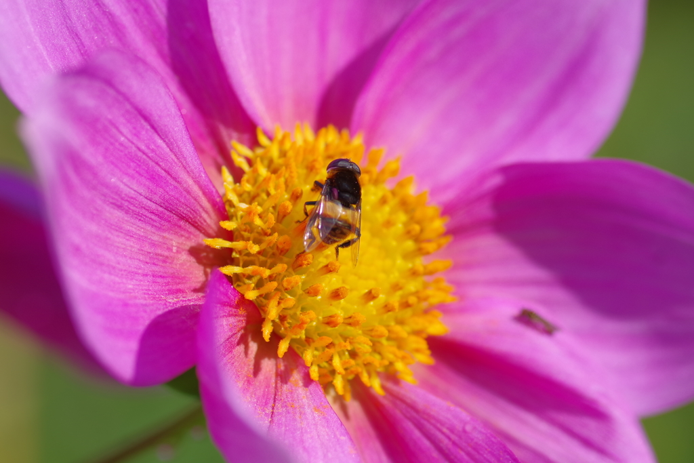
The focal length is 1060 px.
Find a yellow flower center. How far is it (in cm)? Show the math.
Pixel: (324, 285)
Endpoints: (257, 131), (413, 380)
Span in pixels = sqrt((413 - 257)**2 + (380 - 131)**2) = 294 px
Real span ~ 3.2 cm
Distance = focal length * real span / span in pixels = 1060 * 3.2 / 294 = 11.5 cm
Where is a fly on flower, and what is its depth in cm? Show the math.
Pixel: (336, 209)
Endpoints: (336, 258), (345, 160)
Span in pixels = sqrt((345 - 336)**2 + (258 - 160)**2) = 98 px
Real span ~ 1.0 cm
Distance = focal length * real span / span in pixels = 1060 * 1.0 / 98 = 10.8 cm
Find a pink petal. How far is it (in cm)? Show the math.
Pixel: (127, 215)
Endpoints: (99, 57), (157, 381)
Span in pixels = sqrt((157 - 99)**2 + (381 - 57)**2) = 329 px
Real span ~ 3.0 cm
Distance = focal length * real span / span in pixels = 1060 * 3.0 / 329 = 9.7 cm
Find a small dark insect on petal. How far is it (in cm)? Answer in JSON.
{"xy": [535, 322], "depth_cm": 12.6}
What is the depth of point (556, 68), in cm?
13.3
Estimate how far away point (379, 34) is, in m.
0.13
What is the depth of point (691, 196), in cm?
12.1
